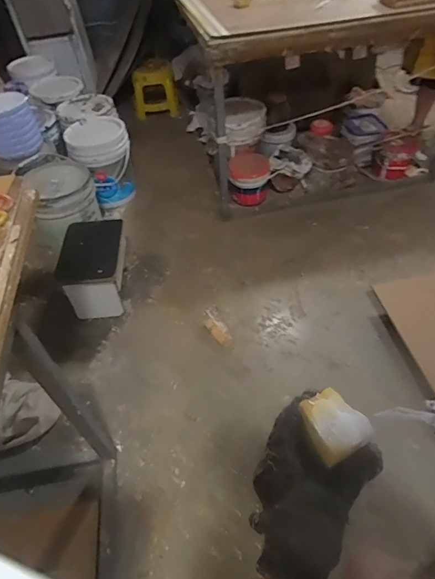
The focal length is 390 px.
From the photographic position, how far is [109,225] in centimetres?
165.1

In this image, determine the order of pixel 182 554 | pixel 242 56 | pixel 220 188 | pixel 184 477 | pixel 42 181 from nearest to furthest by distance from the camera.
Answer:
pixel 182 554 < pixel 184 477 < pixel 242 56 < pixel 42 181 < pixel 220 188

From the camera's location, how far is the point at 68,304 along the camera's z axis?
158.2 cm

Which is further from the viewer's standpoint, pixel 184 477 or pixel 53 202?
pixel 53 202

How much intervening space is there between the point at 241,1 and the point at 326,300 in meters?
1.271

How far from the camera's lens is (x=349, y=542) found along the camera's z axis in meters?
1.074

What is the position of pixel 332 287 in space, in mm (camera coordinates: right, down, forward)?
(502, -12, 1694)

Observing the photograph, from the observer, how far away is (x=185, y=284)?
1681 mm

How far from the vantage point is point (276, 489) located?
0.304 meters

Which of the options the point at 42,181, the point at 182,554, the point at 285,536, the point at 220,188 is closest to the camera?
the point at 285,536

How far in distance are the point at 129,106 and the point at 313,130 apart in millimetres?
1202

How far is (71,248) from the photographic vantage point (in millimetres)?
1485

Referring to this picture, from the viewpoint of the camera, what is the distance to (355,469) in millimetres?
313

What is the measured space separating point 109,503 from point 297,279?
109.7 centimetres

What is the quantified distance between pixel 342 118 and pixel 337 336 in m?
1.287

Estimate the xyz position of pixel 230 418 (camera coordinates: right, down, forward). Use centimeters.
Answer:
(4.6, 44.1, 134.1)

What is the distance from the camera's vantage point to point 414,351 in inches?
58.17

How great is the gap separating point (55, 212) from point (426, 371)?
1.548 metres

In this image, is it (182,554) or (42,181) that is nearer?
(182,554)

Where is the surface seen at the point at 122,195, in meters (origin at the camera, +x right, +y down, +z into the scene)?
(-0.499, -0.499, 2.031)

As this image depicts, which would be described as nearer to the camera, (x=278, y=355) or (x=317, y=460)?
(x=317, y=460)

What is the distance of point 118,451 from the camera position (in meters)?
1.295

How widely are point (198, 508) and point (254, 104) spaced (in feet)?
5.879
